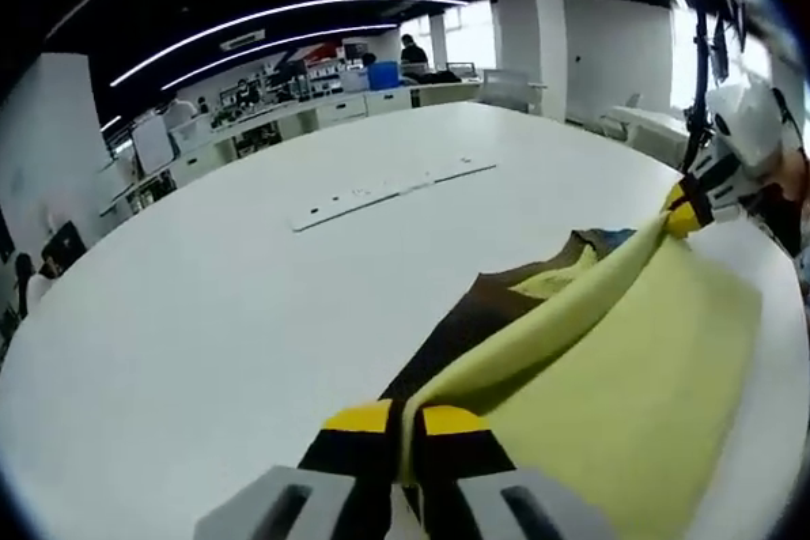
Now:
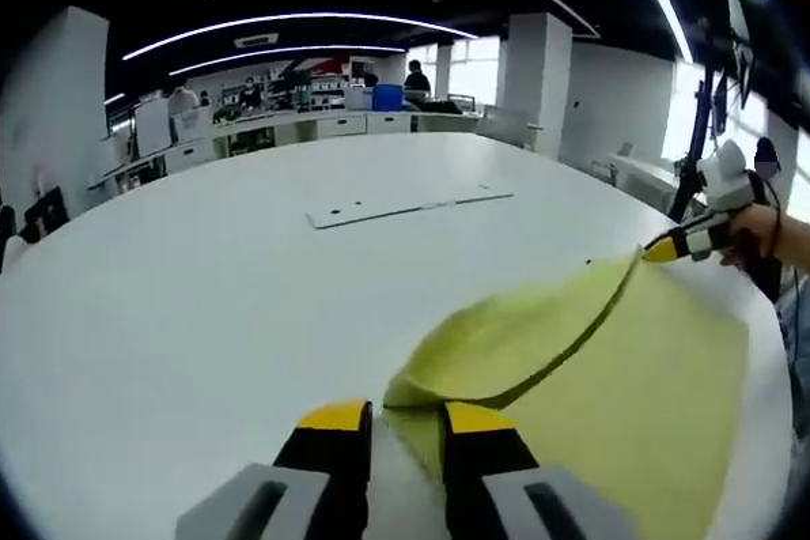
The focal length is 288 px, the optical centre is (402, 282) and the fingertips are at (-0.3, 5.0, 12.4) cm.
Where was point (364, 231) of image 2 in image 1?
[344, 227]
